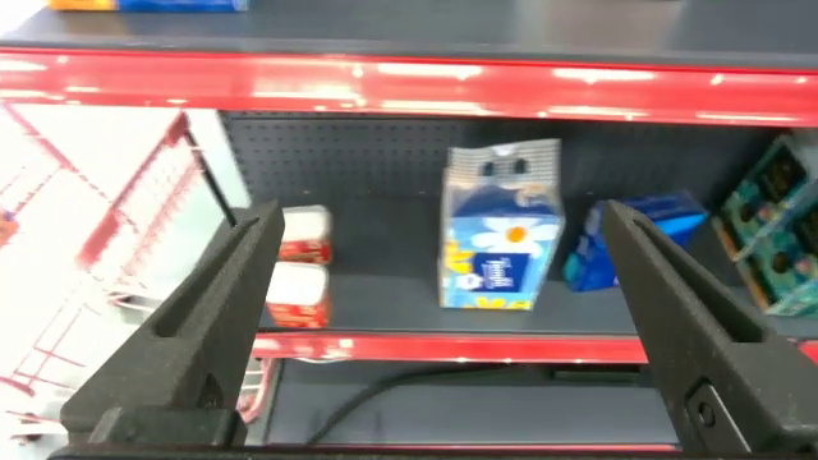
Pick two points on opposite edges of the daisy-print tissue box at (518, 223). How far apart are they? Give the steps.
True span ≈ 14.7 cm
Endpoints: (442, 222), (561, 225)
Apparent span = √((561 - 442)² + (225 - 222)²) = 119 px
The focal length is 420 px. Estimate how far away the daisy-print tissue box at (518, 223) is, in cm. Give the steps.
Distance from the camera = focal length · true span / apparent span = 420 · 14.7 / 119 = 51.9 cm
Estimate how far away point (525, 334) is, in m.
0.641
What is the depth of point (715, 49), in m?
0.322
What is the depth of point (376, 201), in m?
0.841
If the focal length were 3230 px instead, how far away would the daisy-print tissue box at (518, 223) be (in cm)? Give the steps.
Distance from the camera = focal length · true span / apparent span = 3230 · 14.7 / 119 = 399.0 cm
